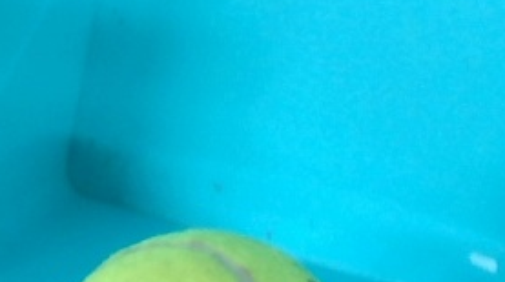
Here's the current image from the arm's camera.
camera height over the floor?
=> 9.9 inches
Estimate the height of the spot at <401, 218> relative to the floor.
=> 0.0 inches
